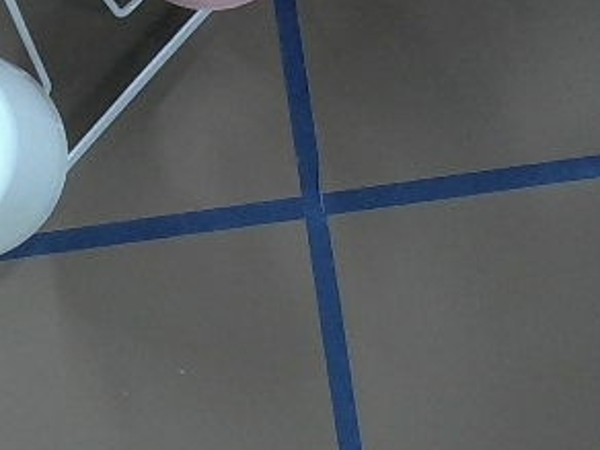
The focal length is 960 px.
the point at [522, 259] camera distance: 43 centimeters
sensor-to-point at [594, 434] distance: 42 centimeters
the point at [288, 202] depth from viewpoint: 42 centimeters
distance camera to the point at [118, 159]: 42 centimeters
